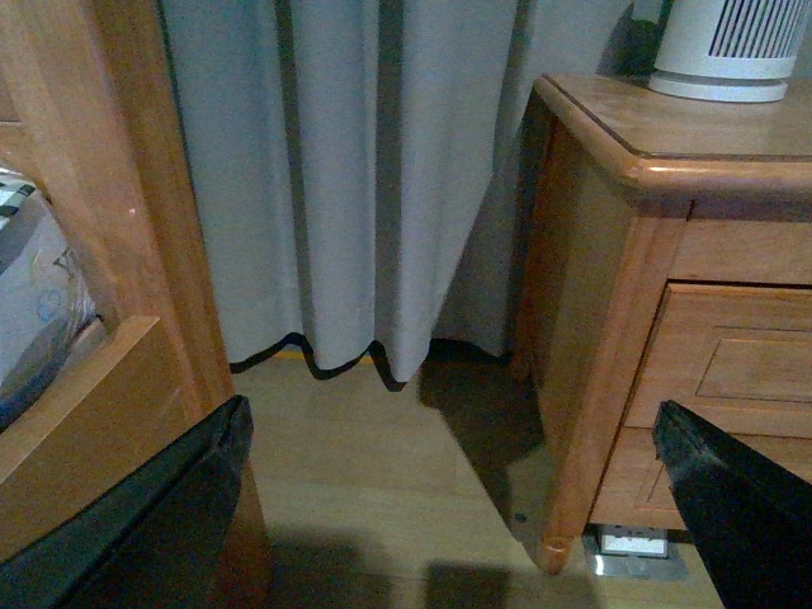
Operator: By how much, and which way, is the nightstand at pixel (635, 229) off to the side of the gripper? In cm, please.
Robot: right 15.3 centimeters
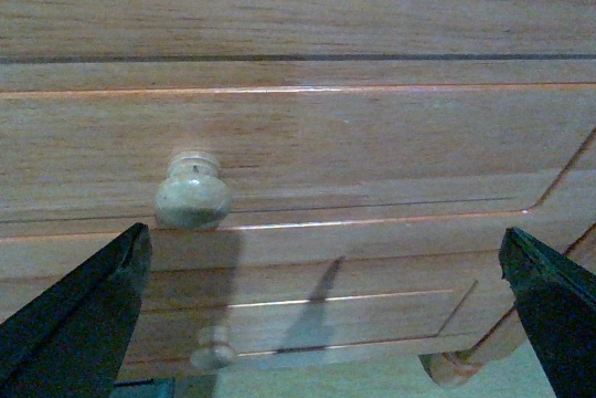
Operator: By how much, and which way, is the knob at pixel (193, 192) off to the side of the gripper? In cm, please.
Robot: left 3.6 centimeters
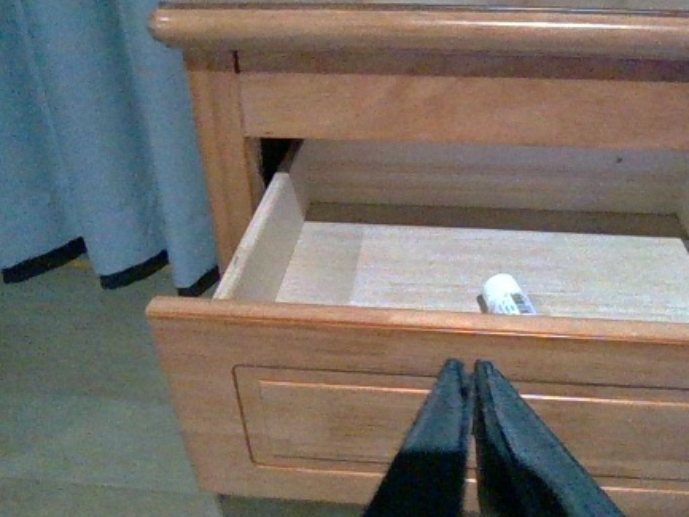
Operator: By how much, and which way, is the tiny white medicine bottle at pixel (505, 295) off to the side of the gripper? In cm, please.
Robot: right 6.1 centimeters
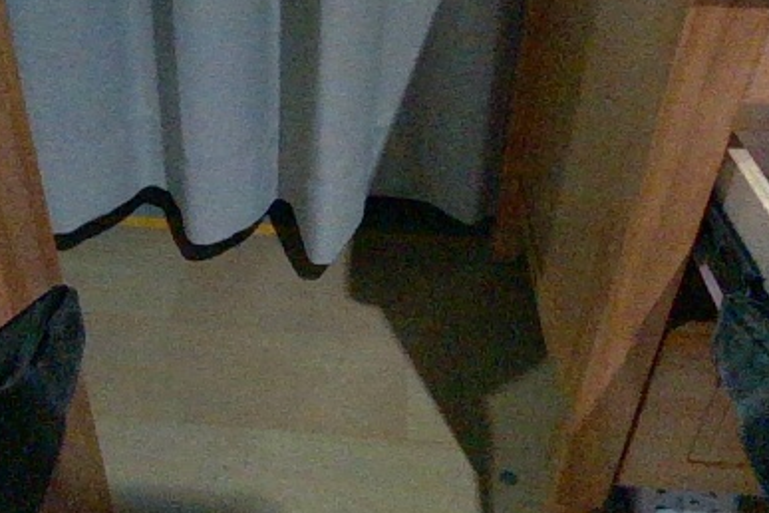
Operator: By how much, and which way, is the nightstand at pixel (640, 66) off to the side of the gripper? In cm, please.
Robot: right 15.9 centimeters
